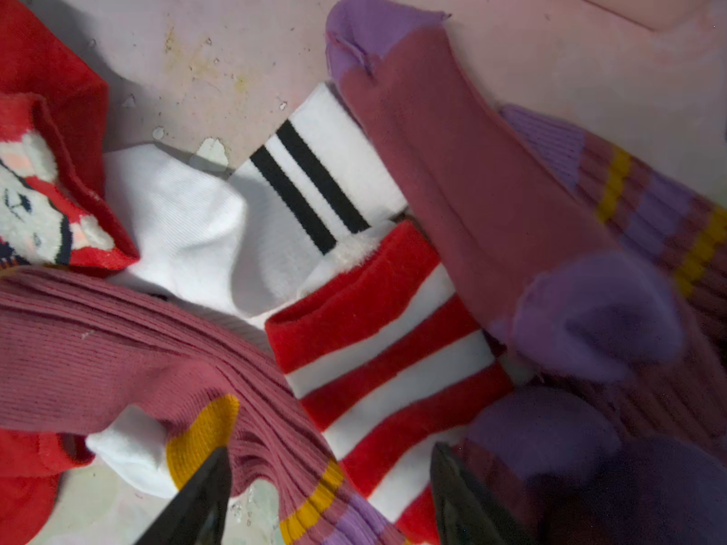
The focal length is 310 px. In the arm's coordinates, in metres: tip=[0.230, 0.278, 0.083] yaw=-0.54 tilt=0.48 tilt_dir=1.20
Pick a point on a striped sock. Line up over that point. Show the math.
Striped sock: at (383, 373)
Going straight down, the gripper lands at: (330, 414)
Gap right in the image ≈ 0.022 m
Gap up in the image ≈ 0.016 m
Image right, in the arm's axes = (cos(yaw), sin(yaw)) = (cos(-0.54), sin(-0.54)) = (0.858, -0.514)
Image up, in the arm's axes = (-sin(yaw), cos(yaw)) = (0.514, 0.858)
Move = gap right * image right + gap up * image up = 0.022 * (0.858, -0.514) + 0.016 * (0.514, 0.858) = (0.027, 0.002) m
New position = tip + move = (0.230, 0.278) + (0.027, 0.002) = (0.257, 0.280) m
Distance to move = sqrt(0.027^2 + 0.002^2) = 0.027 m
Lined up to begin with (within 0.02 m)? 0.027 >= 0.02, so no
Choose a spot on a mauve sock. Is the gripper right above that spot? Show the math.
Mauve sock: at (261, 405)
Going straight down, the gripper lands at: (330, 414)
Gap right in the image ≈ -0.034 m
Gap up in the image ≈ -0.005 m, ignoring height (the point only appears above the landing spot because of the viewpoint)
Image right, in the arm's axes = (cos(yaw), sin(yaw)) = (cos(-0.54), sin(-0.54)) = (0.858, -0.514)
Image up, in the arm's axes = (-sin(yaw), cos(yaw)) = (0.514, 0.858)
Move = gap right * image right + gap up * image up = -0.034 * (0.858, -0.514) + (-0.005) * (0.514, 0.858) = (-0.032, 0.013) m
New position = tip + move = (0.230, 0.278) + (-0.032, 0.013) = (0.198, 0.291) m
Distance to move = sqrt((-0.032)^2 + 0.013^2) = 0.035 m
Lined up (within 0.02 m)? 0.035 >= 0.02, so no
